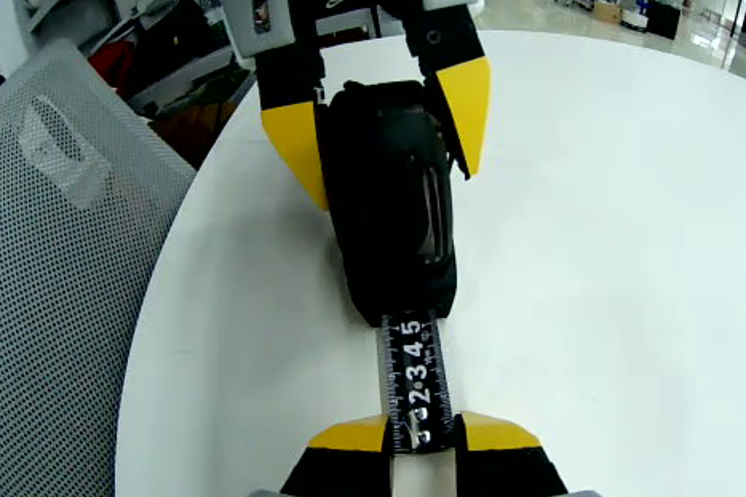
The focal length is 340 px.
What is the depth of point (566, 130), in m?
0.240
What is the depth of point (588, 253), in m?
0.169
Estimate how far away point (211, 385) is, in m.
0.138
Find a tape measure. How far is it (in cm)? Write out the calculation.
Pixel: (414, 368)
Endpoints: (385, 387), (445, 379)
Size in the image = sqrt((445 - 385)^2 + (387 - 379)^2) = 61 px
Real size ≈ 2.3 cm
Distance = focal length * real size / size in the image = 340 * 2.3 / 61 = 12.8 cm
